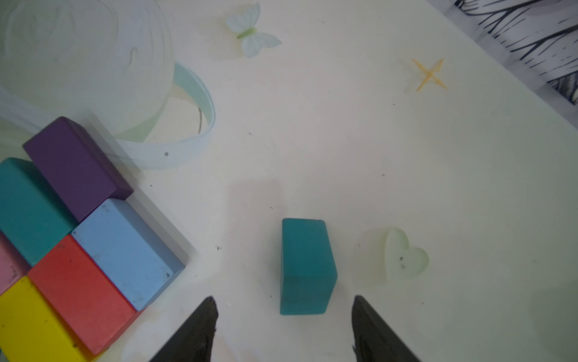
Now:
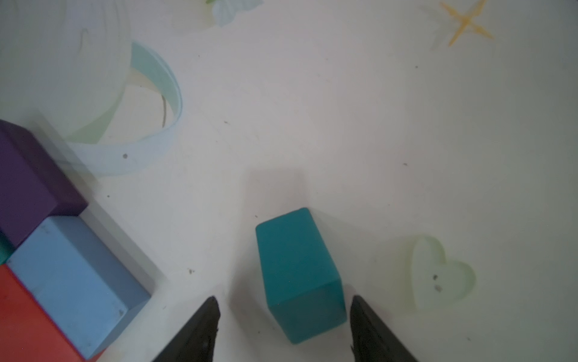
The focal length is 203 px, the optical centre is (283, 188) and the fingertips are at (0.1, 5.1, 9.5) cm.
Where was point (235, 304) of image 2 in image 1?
[253, 275]
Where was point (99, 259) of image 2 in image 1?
[147, 234]
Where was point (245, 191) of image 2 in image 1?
[264, 188]
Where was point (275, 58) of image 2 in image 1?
[290, 87]
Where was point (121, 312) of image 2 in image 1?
[168, 275]
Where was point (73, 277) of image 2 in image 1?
[128, 247]
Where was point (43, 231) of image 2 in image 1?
[104, 209]
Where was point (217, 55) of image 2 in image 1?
[244, 80]
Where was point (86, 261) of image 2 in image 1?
[139, 235]
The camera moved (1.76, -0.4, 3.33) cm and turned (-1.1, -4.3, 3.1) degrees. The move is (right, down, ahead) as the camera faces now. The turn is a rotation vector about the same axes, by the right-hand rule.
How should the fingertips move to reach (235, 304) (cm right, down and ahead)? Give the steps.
Match in image 1: (253, 275)
Lens distortion: small
Without the rotation = (253, 275) rotated by (1.1, 4.3, -3.1) degrees = (273, 271)
Shift in x = 273 - 235 = 38 px
Pixels from centre = 273 - 283 = -10 px
Depth = (focal length * move right - pixels from centre * move ahead) / shift = (203 * 1.76 - (-10) * 3.33) / 38 = (357.28 - (-33.3)) / 38 = 390.58 / 38 = 10.3 cm
Right of the camera ~ -2.4 cm
Down from the camera ~ 5.5 cm
From the fingertips = (right, down, depth) - fingertips = (-2.4, 5.5, 10.3) - (0.1, 5.1, 9.5) = (-2.5, 0.4, 0.8) cm
Between the fingers? maybe
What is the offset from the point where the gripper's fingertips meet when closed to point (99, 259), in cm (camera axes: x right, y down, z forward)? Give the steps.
Match in image 1: (147, 234)
Lens distortion: small
Without the rotation = (147, 234) rotated by (1.1, 4.3, -3.1) degrees = (171, 234)
Shift in x = 171 - 99 = 72 px
Pixels from centre = 171 - 283 = -112 px
Depth = (focal length * move right - pixels from centre * move ahead) / shift = (203 * 1.76 - (-112) * 3.33) / 72 = (357.28 - (-372.96)) / 72 = 730.24 / 72 = 10.1 cm
Right of the camera ~ -9.2 cm
Down from the camera ~ 3.3 cm
From the fingertips = (right, down, depth) - fingertips = (-9.2, 3.3, 10.1) - (0.1, 5.1, 9.5) = (-9.3, -1.8, 0.6) cm
Between the fingers? no
